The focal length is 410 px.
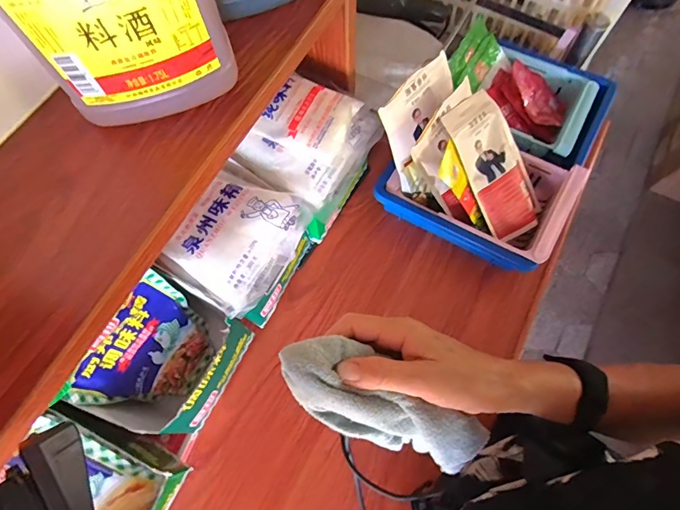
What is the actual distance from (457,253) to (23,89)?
53.4cm

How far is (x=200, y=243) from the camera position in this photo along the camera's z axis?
44.4 cm

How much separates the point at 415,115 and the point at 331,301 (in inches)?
10.93

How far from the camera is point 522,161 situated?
57.9 centimetres

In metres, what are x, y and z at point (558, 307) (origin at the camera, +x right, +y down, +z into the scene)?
(0.729, 0.176, 1.355)

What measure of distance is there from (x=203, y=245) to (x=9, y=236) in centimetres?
16.6

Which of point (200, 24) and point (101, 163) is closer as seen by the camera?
point (200, 24)

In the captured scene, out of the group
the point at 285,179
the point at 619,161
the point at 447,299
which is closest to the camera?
the point at 285,179

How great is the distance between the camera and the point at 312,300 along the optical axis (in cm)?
58.5

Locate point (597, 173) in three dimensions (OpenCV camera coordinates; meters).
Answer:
(0.863, -0.272, 1.364)

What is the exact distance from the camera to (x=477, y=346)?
584 millimetres

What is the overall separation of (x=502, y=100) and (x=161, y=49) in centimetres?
51.1

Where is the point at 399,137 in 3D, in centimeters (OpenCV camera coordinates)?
(7.6, -15.0, 51.7)

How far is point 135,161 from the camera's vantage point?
33.9cm

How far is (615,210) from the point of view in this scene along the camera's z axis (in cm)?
145.6

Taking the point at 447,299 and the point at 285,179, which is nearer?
the point at 285,179

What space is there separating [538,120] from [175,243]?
0.563 m

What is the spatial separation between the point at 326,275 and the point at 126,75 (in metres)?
0.366

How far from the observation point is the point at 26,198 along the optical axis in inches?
13.11

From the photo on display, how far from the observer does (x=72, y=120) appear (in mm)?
357

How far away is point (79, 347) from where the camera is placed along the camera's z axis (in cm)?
29.5

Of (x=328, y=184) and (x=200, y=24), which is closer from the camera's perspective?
(x=200, y=24)

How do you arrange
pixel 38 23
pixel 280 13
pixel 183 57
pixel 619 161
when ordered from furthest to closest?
pixel 619 161, pixel 280 13, pixel 183 57, pixel 38 23
